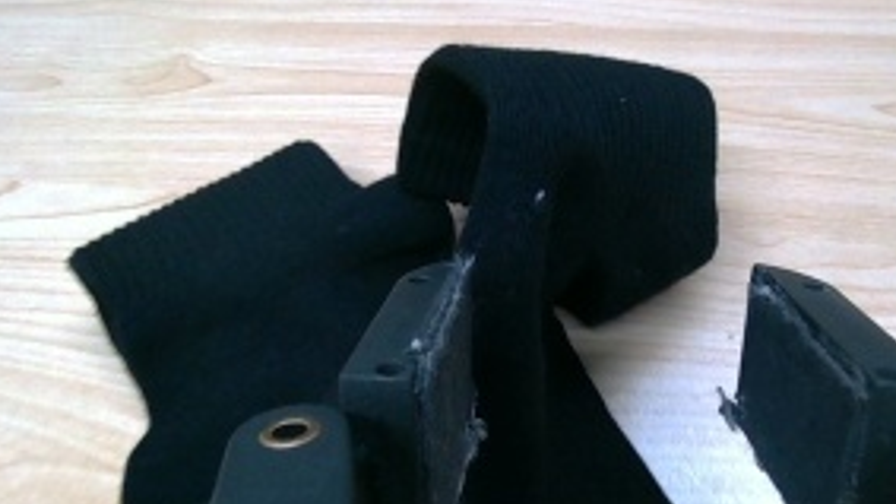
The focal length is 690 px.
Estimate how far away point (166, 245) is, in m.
0.193
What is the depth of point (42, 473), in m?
0.173
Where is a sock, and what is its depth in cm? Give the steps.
Pixel: (239, 286)
Opposite edges: (138, 377), (451, 223)
Span in the image = √((451 - 138)² + (377 - 223)²) = 349 px
Real span ≈ 9.3 cm
Depth = focal length × real span / span in the image = 690 × 9.3 / 349 = 18.4 cm
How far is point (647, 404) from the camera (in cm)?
16.9
